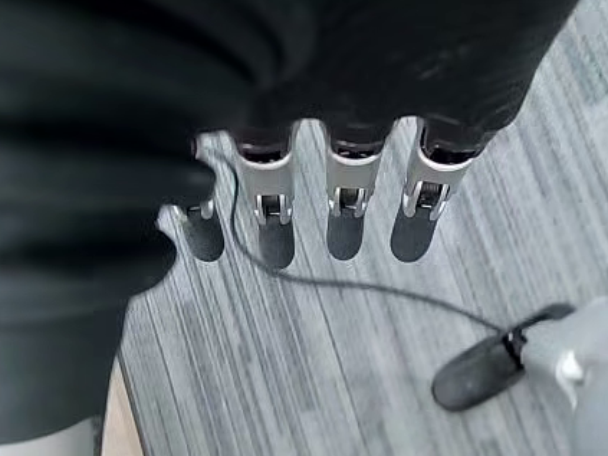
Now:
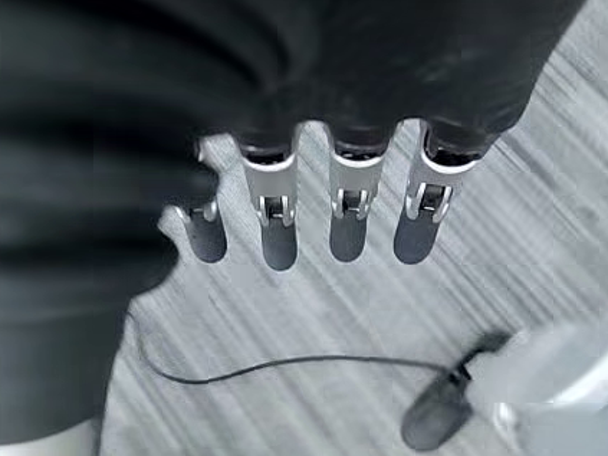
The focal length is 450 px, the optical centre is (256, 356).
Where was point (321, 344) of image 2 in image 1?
[443, 283]
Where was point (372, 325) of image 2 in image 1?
[511, 282]
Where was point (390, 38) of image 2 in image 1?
on the gripper
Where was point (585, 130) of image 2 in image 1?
out of view
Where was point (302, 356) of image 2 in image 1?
[416, 289]
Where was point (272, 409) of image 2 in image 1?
[359, 336]
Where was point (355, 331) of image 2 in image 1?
[488, 282]
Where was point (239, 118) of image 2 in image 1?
on the gripper
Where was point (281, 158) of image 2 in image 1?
on the gripper
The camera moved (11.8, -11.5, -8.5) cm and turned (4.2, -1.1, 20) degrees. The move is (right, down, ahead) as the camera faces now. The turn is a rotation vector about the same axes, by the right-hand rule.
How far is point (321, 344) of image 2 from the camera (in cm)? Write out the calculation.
In image 1: (443, 283)
Lens distortion: small
Corrected for the turn = (443, 283) rotated by (-4.2, 1.1, -20) degrees = (420, 255)
Disparity in x = 420 - 321 = 99 px
Pixels from centre = 420 - 256 = 164 px
Depth = (focal length * move right - pixels from centre * move ahead) / disparity = (450 * 11.8 - 164 * (-8.5)) / 99 = (5310 - (-1394)) / 99 = 6704 / 99 = 67.7 cm
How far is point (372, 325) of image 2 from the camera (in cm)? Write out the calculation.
In image 1: (511, 282)
Lens distortion: small
Corrected for the turn = (511, 282) rotated by (-4.2, 1.1, -20) degrees = (483, 231)
Disparity in x = 483 - 372 = 111 px
Pixels from centre = 483 - 256 = 227 px
Depth = (focal length * move right - pixels from centre * move ahead) / disparity = (450 * 11.8 - 227 * (-8.5)) / 111 = (5310 - (-1929.5)) / 111 = 7239.5 / 111 = 65.2 cm
